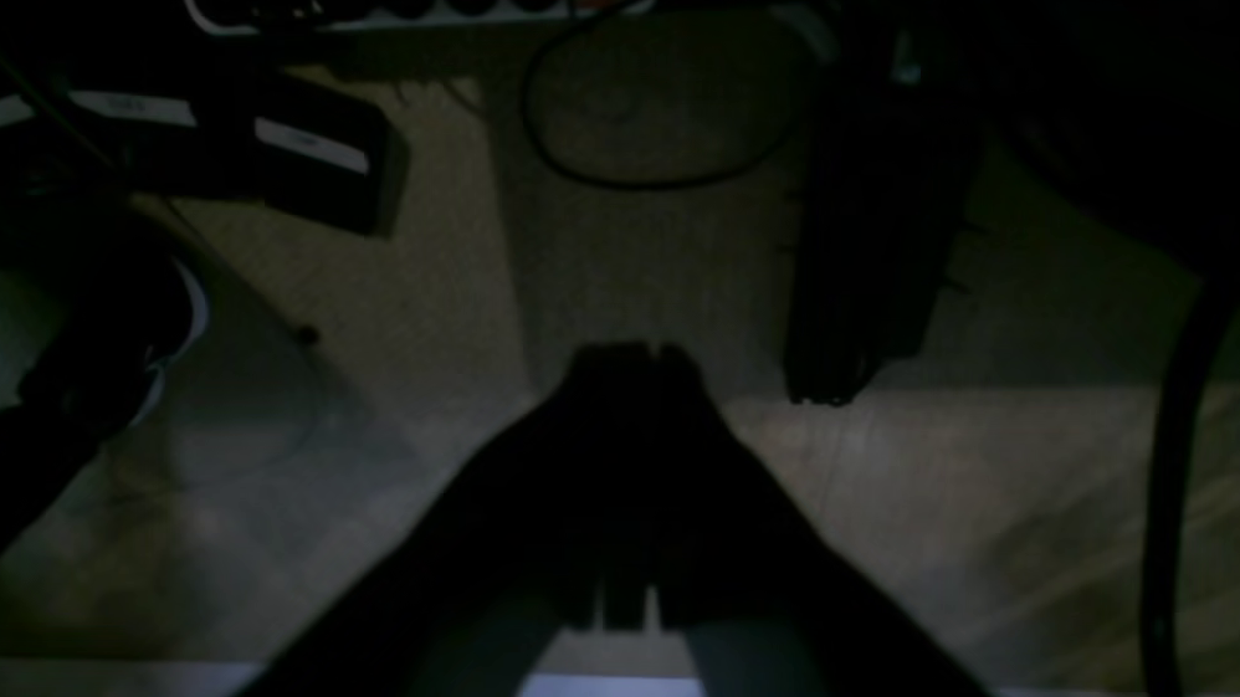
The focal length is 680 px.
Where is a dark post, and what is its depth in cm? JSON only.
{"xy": [864, 262], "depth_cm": 55.0}
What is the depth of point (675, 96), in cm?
50.8
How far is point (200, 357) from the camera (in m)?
0.705
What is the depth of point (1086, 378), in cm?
67.1
